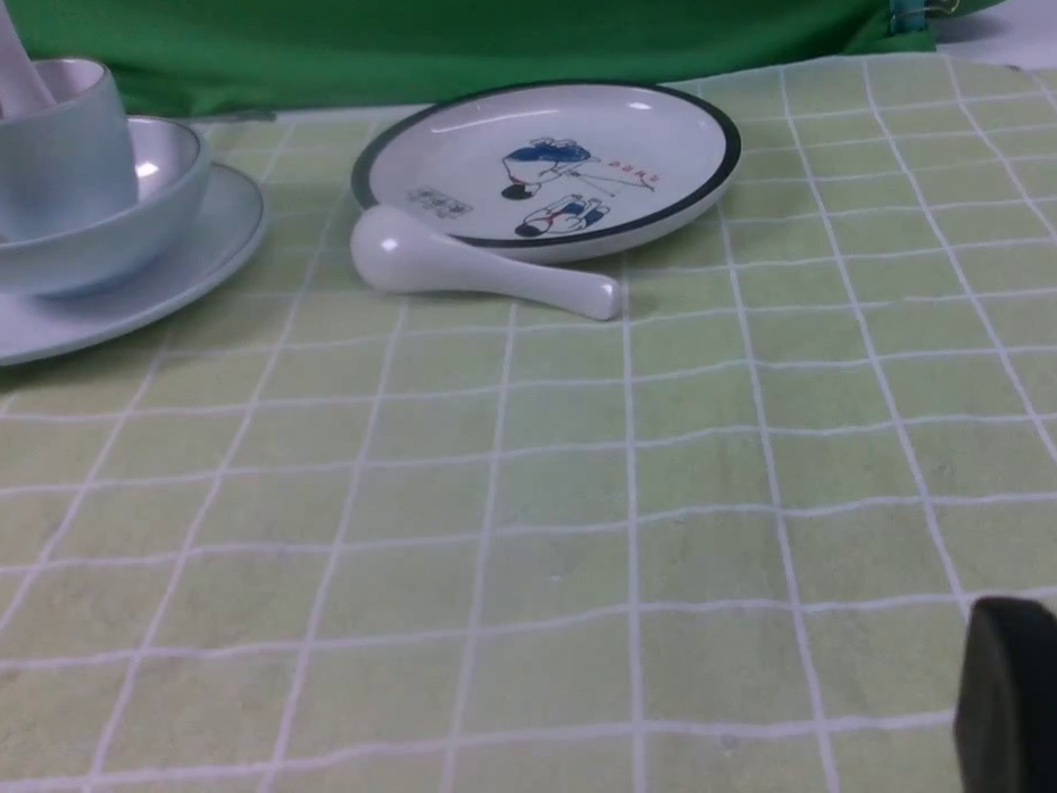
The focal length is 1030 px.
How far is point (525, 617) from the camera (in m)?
0.307
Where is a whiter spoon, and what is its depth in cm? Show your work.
Pixel: (409, 259)
Endpoints: (352, 237), (604, 320)
Size in the image = sqrt((604 - 352)^2 + (320 - 237)^2) = 265 px
True size ≈ 12.0 cm
Depth = focal length * true size / size in the image = 1030 * 12.0 / 265 = 46.6 cm
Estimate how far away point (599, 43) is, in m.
0.618
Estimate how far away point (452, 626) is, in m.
0.307
